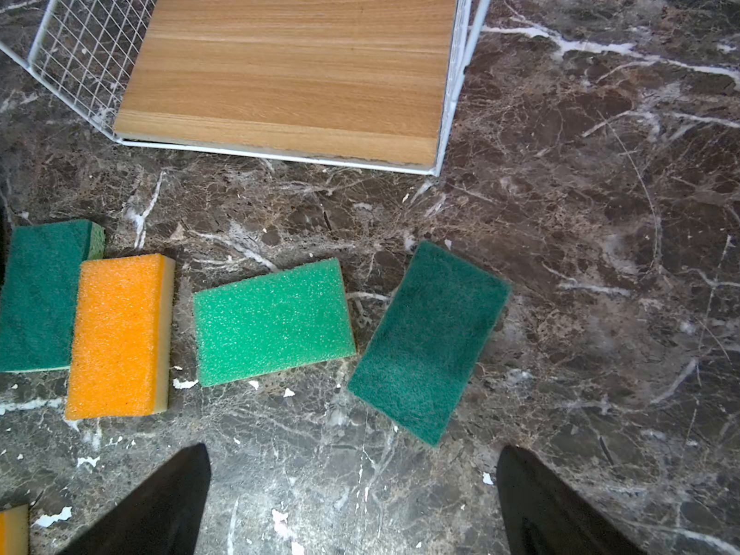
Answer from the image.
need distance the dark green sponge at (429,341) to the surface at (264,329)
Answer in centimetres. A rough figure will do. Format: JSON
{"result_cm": 12}
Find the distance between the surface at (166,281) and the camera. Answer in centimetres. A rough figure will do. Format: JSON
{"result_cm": 25}
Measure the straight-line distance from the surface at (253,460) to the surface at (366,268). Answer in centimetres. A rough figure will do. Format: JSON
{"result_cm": 16}
